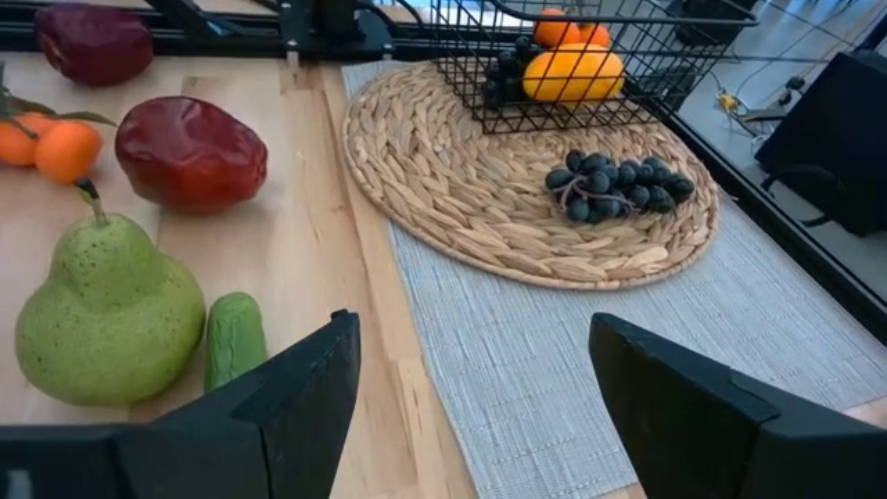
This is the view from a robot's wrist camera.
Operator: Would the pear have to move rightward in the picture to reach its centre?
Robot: yes
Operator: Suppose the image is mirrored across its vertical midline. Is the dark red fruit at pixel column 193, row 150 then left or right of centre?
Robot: right
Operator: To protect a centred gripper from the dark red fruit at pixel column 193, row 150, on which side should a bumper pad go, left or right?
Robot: left
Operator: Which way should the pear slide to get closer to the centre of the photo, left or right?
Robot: right
